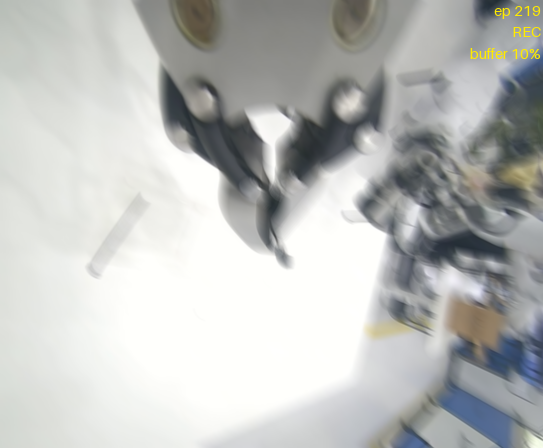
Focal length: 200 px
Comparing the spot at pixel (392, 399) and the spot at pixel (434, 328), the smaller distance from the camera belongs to the spot at pixel (434, 328).
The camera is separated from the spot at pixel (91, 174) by 21 cm.
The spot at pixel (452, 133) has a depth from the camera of 27 cm.
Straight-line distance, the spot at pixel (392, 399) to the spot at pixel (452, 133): 318 cm.
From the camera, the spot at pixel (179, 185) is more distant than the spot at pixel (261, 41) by 21 cm.
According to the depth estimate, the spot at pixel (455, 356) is 342 cm from the camera.
